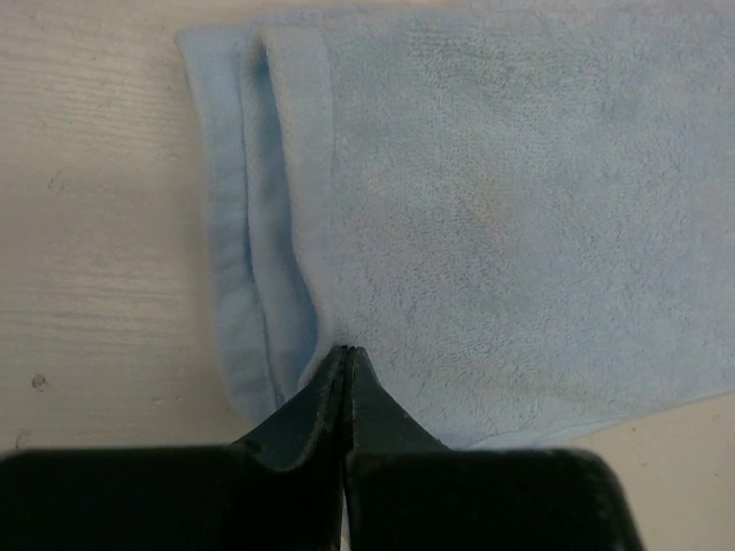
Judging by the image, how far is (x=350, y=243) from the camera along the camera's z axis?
0.15 meters

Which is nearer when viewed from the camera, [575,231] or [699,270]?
[575,231]

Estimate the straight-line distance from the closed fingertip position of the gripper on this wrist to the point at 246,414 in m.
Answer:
0.04

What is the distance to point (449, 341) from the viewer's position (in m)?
0.17

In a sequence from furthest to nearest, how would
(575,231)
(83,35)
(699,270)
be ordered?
1. (699,270)
2. (575,231)
3. (83,35)

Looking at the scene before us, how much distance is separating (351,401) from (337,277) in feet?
0.20

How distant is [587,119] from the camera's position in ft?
0.55

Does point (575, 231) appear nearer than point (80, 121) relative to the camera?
No

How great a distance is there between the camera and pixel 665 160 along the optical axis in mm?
181

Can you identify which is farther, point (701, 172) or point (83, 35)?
point (701, 172)

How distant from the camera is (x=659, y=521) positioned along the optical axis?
0.781 ft

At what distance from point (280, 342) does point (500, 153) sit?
0.332 ft

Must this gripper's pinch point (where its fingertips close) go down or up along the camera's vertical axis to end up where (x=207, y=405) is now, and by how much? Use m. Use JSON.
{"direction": "down", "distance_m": 0.019}

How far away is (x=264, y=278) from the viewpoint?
0.14 m

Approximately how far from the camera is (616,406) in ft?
0.65

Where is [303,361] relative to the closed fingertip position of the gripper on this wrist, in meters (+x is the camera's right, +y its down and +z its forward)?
(-0.016, 0.004, 0.005)

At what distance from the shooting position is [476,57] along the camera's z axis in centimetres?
14.8

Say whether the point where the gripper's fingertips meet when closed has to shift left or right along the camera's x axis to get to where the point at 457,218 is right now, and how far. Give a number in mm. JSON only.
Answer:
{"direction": "right", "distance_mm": 38}

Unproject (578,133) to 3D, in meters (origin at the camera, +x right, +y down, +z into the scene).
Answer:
(0.077, -0.055, 0.167)

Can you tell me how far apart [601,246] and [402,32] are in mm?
112

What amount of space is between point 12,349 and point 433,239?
0.14 meters

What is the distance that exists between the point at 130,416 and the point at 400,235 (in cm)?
10.7

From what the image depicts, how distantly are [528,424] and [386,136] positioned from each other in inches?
5.09

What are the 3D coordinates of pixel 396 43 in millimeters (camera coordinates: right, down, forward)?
(7, -74, 140)

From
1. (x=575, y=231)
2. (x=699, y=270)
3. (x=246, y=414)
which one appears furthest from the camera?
(x=699, y=270)

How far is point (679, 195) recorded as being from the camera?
18.6 centimetres

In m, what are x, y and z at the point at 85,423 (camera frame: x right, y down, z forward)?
(-0.092, 0.046, 0.141)
